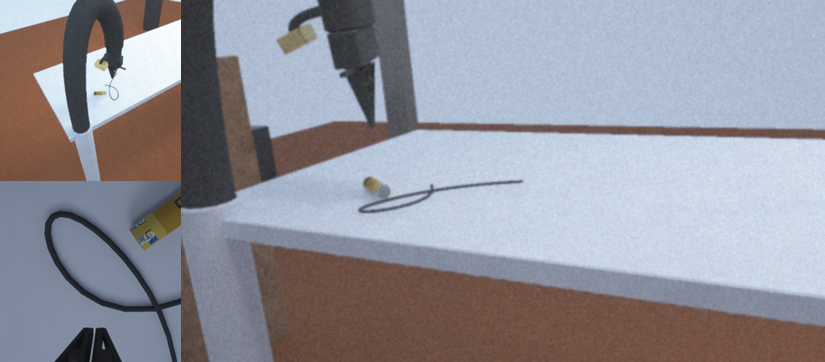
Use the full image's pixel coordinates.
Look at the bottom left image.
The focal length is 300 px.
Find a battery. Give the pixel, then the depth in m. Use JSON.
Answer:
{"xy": [175, 212], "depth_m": 0.209}

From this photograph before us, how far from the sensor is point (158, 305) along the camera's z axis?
261 millimetres

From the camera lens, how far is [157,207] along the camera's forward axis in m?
0.228

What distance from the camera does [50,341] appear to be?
278 millimetres

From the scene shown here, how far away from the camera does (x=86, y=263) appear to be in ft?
0.810

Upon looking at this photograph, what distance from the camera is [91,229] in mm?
230

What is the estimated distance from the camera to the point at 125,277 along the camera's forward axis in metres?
0.253

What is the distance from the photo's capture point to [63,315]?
26.7 cm

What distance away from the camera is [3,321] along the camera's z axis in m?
0.268
